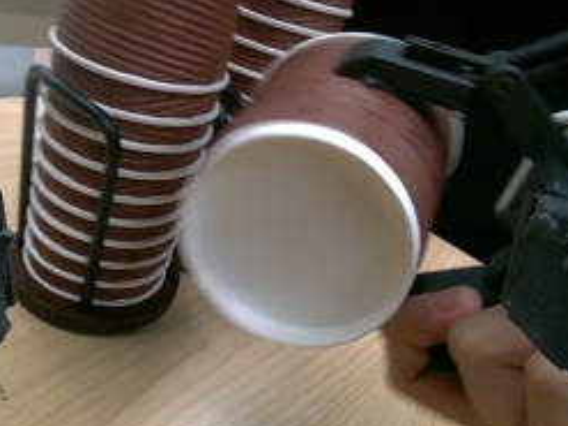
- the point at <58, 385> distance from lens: 23 cm
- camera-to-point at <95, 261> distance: 24 cm
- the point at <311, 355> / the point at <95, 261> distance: 15 cm
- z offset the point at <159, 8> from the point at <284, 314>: 4 cm
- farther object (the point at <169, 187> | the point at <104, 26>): the point at <169, 187>
